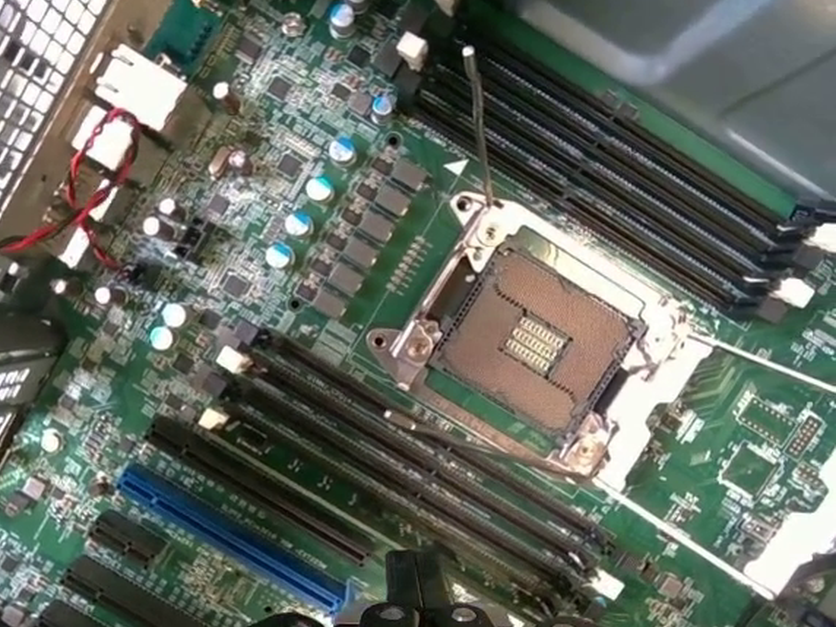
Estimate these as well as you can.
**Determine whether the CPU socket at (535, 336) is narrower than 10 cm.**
yes

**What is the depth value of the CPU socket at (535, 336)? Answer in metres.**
roughly 0.205 m

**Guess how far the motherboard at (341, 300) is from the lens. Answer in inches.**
roughly 7.9 in

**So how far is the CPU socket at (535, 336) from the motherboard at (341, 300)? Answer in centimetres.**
roughly 7.0 cm

